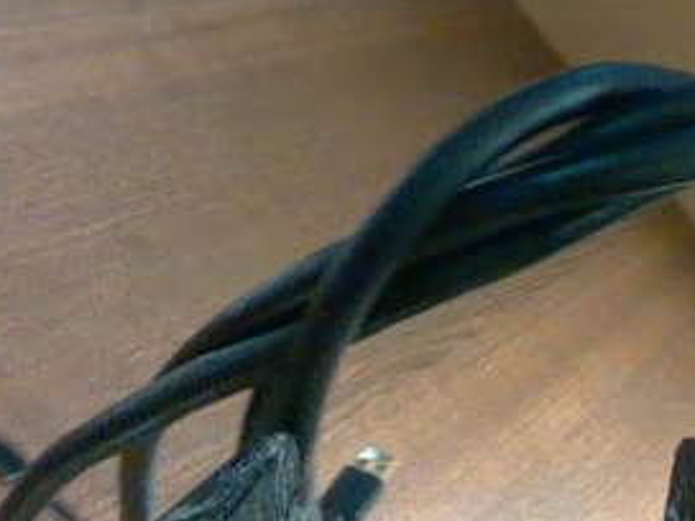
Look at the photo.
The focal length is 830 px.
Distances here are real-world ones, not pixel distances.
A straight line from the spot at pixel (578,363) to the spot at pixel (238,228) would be 29.2 centimetres long.
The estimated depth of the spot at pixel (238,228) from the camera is 58.8 centimetres.
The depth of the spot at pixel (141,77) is 62.0 centimetres.
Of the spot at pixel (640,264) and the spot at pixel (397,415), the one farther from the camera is the spot at pixel (640,264).
